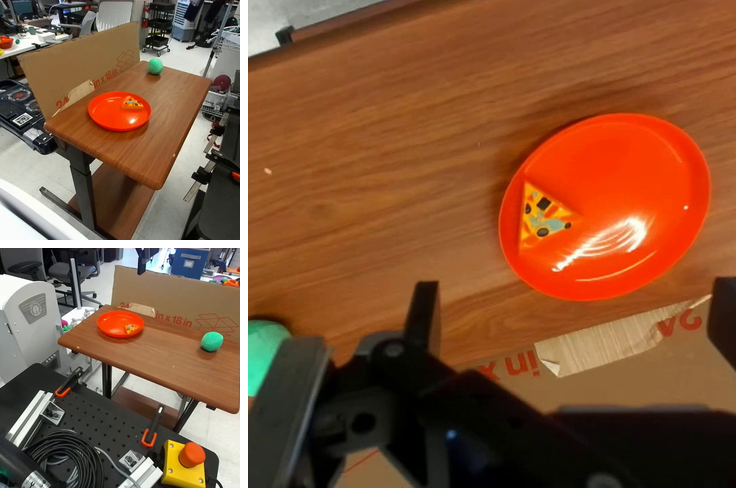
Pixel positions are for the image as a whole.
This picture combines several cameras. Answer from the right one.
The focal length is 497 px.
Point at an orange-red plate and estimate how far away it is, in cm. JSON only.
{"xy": [631, 162], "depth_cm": 43.2}
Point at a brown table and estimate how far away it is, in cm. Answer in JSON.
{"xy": [339, 149], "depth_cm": 39.3}
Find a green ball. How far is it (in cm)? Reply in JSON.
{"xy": [248, 362], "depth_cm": 43.0}
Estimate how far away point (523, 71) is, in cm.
38.0
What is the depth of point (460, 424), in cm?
8.5
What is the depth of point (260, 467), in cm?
8.0
